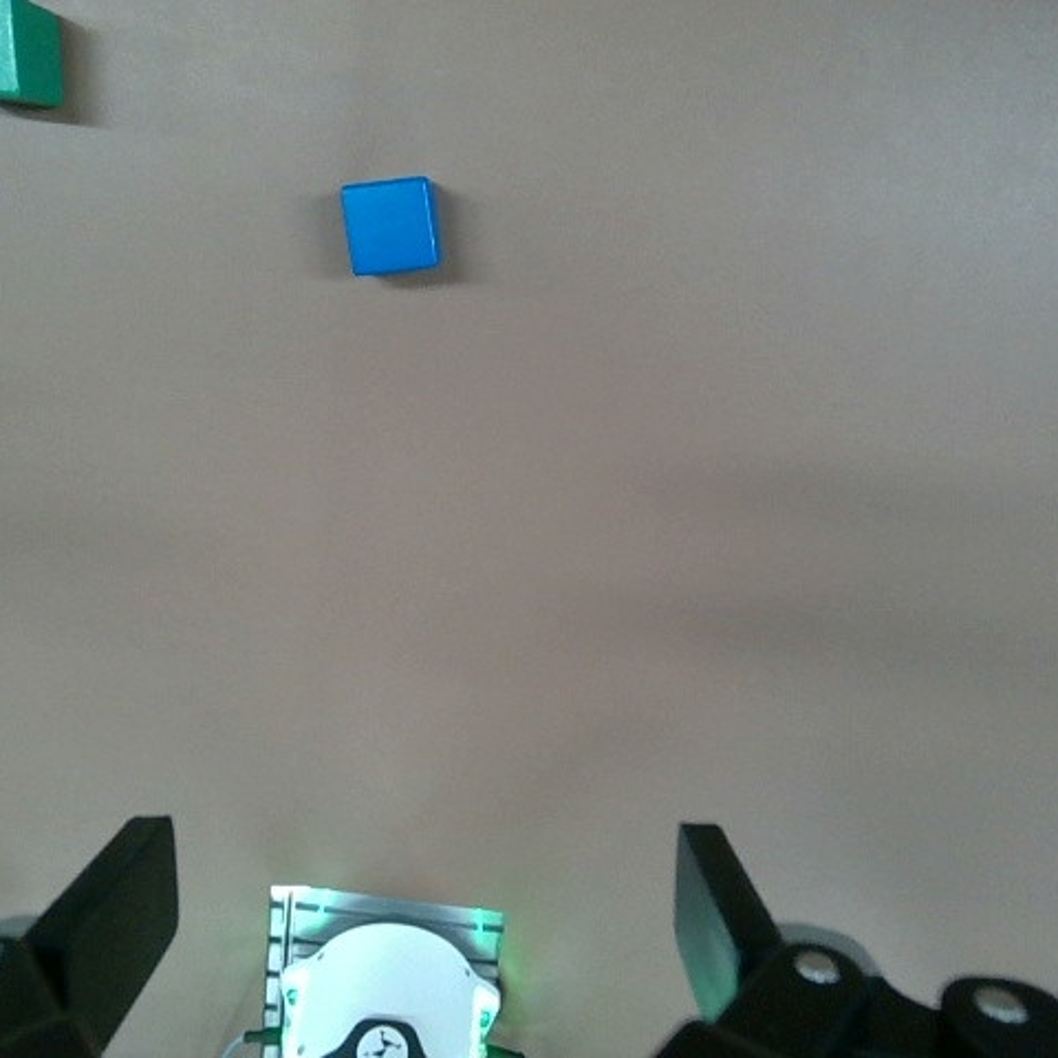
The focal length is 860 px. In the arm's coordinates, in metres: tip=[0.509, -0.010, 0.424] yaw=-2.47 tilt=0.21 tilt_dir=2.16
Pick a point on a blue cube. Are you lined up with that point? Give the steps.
Blue cube: pixel (391, 219)
Spot straight below the gripper: (479, 418)
Error right in the image ≈ -0.046 m
Error up in the image ≈ 0.125 m
Image right, in the arm's axes = (cos(yaw), sin(yaw)) = (cos(-2.47), sin(-2.47)) = (-0.783, -0.622)
Image up, in the arm's axes = (-sin(yaw), cos(yaw)) = (0.622, -0.783)
Move = error right · image right + error up · image up = -0.046 · (-0.783, -0.622) + 0.125 · (0.622, -0.783) = (0.114, -0.069) m
New position = tip + move = (0.509, -0.010) + (0.114, -0.069) = (0.623, -0.079) m
Distance to move = √(0.114² + (-0.069)²) = 0.133 m
Lined up (within 0.02 m)? 0.133 ≥ 0.02, so no
